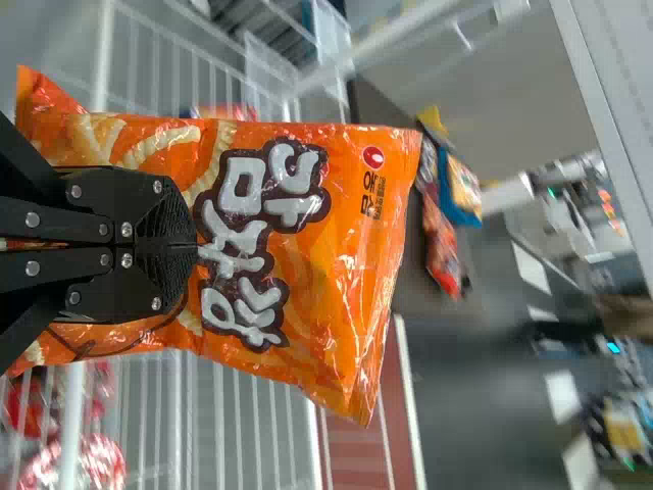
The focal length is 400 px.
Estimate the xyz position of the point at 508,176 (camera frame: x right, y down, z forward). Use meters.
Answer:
(0.903, -0.340, 2.038)

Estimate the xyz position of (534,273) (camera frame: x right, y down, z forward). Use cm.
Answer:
(296.4, 44.5, 584.3)

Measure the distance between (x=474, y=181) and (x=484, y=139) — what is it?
14.39 inches

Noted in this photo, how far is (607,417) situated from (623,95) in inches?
269.61

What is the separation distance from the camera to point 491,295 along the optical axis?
13.687 feet

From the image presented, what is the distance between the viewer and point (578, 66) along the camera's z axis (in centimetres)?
34.6

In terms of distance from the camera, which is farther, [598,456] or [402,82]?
[598,456]

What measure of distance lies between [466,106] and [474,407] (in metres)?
2.469

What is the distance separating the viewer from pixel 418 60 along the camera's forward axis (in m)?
1.615

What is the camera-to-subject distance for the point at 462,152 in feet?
6.077

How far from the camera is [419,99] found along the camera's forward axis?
167.8 cm

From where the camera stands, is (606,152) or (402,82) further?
(402,82)

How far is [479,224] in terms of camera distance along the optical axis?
158.4cm

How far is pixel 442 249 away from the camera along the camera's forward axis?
4.049 feet

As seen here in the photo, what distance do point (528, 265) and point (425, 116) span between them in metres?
4.733

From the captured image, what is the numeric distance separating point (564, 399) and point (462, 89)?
495.8 centimetres

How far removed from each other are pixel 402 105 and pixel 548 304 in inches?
207.81

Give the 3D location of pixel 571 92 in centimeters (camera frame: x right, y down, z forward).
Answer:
(92.1, -57.6, 152.3)

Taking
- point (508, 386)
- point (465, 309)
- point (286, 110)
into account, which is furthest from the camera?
point (508, 386)

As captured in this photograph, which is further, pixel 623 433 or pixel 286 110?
pixel 623 433

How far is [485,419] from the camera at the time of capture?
10.565 ft

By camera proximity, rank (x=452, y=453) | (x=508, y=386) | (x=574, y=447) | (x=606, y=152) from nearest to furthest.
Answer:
1. (x=606, y=152)
2. (x=452, y=453)
3. (x=508, y=386)
4. (x=574, y=447)

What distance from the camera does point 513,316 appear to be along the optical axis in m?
4.520
